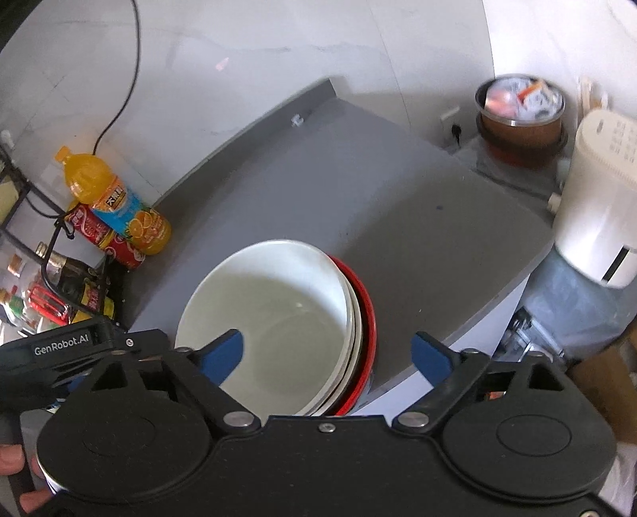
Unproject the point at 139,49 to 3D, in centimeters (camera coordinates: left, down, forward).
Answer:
(30.9, -34.8, 31.0)

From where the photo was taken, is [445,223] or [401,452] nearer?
[401,452]

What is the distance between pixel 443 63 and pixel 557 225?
0.491 meters

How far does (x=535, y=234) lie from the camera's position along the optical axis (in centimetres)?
24.3

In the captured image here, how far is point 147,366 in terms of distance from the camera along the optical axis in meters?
0.074

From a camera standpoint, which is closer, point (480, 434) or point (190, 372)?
point (480, 434)

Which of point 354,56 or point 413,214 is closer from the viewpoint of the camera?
point 413,214

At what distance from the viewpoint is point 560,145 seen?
1.568ft

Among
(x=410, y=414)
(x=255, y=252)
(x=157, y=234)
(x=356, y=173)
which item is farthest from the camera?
(x=157, y=234)

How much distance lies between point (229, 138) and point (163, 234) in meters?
0.221

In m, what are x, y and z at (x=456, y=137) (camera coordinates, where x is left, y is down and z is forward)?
(-0.382, -0.371, 0.762)

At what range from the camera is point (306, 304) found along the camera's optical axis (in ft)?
0.827

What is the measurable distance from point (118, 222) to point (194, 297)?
0.327m

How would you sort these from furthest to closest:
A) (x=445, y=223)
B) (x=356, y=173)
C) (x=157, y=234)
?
(x=157, y=234) > (x=356, y=173) > (x=445, y=223)

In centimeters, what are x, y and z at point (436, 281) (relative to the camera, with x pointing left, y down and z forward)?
(-10.2, 1.8, 26.5)

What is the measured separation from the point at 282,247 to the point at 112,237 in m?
0.434

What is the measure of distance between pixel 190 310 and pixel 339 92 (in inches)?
20.78

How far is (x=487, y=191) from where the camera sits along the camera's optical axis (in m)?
0.290

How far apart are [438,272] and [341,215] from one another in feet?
0.465

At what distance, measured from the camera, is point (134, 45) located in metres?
0.302

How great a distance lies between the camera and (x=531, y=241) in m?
0.241

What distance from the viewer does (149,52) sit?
32.6cm

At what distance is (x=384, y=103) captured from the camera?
611 mm
